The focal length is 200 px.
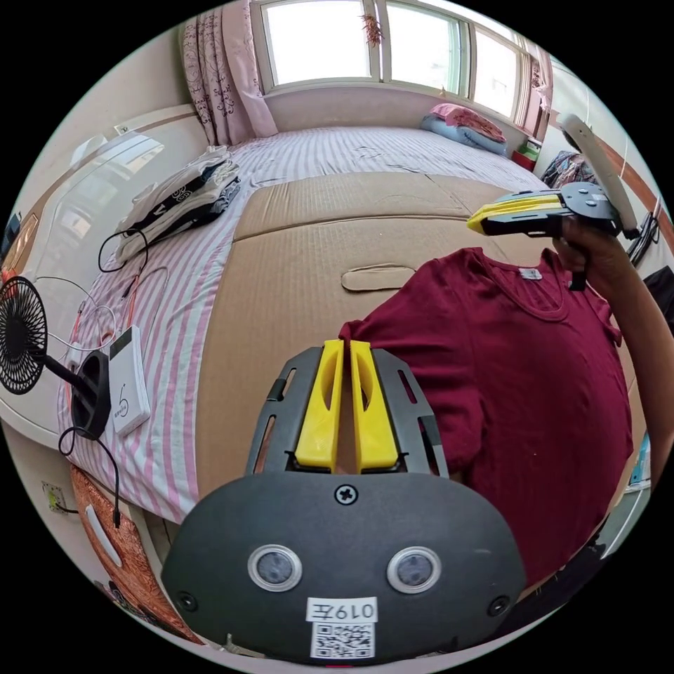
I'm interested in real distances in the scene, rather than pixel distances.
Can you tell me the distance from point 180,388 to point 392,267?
0.423 m

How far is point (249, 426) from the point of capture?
0.223 meters

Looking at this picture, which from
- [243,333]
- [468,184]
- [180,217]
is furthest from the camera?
[468,184]

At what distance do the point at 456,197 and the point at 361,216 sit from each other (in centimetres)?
35.5

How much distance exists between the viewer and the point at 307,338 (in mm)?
279

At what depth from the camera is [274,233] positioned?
406 millimetres

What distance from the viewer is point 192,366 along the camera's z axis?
0.280 m

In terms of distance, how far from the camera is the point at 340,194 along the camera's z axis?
0.468m

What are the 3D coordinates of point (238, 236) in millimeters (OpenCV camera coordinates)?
(-257, -268, 421)

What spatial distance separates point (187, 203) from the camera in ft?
1.456

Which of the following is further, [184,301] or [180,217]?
[180,217]

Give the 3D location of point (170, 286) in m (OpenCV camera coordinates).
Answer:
(-0.422, -0.139, 0.376)

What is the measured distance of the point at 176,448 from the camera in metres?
0.219

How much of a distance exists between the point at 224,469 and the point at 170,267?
545 millimetres

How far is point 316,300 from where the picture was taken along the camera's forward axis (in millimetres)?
307

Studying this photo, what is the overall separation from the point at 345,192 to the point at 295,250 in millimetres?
293

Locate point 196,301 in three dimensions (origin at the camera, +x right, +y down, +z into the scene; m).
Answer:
(-0.296, -0.084, 0.343)

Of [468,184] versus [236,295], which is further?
[468,184]

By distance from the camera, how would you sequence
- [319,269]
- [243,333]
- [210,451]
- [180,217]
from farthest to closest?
[180,217]
[319,269]
[243,333]
[210,451]

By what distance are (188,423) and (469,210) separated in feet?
2.690

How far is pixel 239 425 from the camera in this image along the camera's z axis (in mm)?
224

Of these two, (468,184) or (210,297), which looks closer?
(210,297)

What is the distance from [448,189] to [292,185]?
1.736ft
